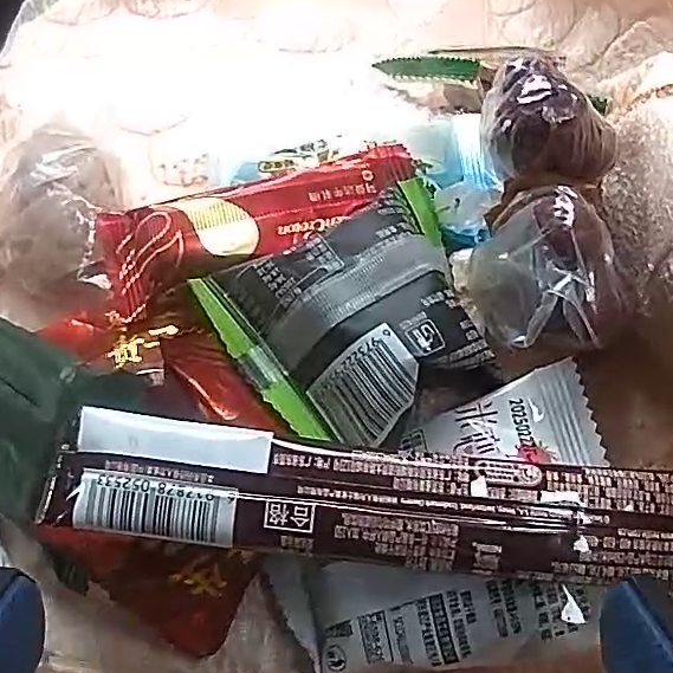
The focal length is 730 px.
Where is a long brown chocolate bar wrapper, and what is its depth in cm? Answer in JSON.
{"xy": [321, 502], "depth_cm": 13.6}
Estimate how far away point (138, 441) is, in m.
0.143
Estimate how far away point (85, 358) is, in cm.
18.2
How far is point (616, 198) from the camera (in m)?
0.162
